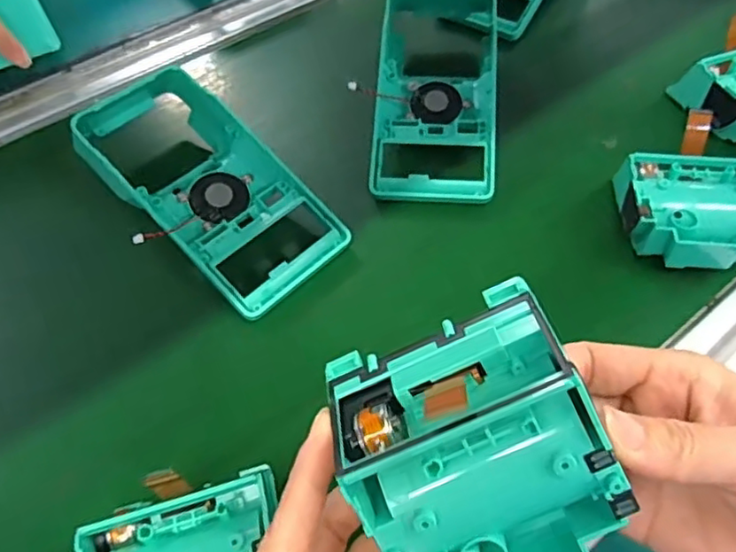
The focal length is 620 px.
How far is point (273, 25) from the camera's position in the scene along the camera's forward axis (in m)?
0.522

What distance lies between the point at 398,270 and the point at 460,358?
184 mm

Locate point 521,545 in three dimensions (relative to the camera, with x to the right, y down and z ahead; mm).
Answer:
(50, 85, 198)

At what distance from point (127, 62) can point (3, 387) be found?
0.270 meters

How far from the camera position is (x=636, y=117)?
432 mm

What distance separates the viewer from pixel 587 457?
17.2cm

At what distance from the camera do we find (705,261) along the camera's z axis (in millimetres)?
333

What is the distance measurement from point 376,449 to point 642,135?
0.332m

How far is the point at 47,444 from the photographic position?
1.119ft

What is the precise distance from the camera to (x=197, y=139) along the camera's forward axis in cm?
45.0

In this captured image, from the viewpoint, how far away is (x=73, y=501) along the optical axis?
0.316 metres

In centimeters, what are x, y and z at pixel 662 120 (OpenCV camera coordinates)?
(21.2, -11.2, 42.3)

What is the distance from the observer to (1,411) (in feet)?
1.158

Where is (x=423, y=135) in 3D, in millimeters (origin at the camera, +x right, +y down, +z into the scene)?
(39, -96, 406)

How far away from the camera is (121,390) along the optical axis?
14.37 inches

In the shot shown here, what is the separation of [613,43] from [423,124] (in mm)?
224
